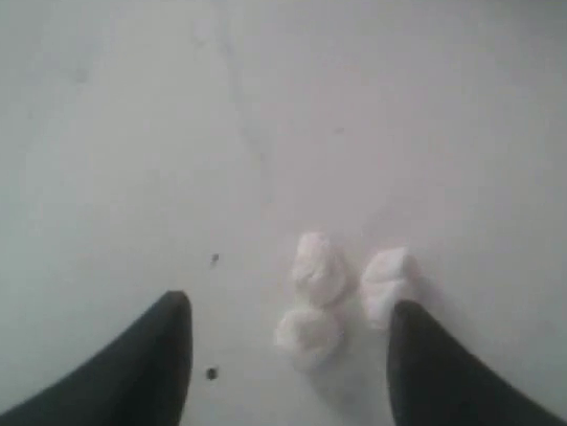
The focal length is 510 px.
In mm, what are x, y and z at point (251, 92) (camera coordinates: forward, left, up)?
(200, 12, 47)

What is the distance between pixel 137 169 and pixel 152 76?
0.037 metres

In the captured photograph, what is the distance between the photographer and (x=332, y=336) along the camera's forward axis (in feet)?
0.624

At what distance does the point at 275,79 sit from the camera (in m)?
0.198

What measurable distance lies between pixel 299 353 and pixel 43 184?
12.2 cm

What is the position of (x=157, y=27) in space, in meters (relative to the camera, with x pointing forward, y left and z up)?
(0.207, 0.051, 0.074)

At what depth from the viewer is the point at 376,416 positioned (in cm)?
18.8

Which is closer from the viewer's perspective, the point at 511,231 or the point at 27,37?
the point at 511,231

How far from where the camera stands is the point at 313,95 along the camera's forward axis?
196mm

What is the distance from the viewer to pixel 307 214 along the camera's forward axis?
0.194 meters

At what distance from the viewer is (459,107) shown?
0.187 meters

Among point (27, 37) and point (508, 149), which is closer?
point (508, 149)

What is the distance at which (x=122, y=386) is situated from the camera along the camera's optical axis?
7.9 centimetres

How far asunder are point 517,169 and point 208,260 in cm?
11.8

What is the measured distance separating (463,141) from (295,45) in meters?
0.073

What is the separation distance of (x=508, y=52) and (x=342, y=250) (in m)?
0.093

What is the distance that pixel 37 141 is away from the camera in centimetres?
21.3

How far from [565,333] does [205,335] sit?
0.128 metres

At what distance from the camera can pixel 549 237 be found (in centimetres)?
18.1

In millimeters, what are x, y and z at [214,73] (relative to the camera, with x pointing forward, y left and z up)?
(202, 27, 55)
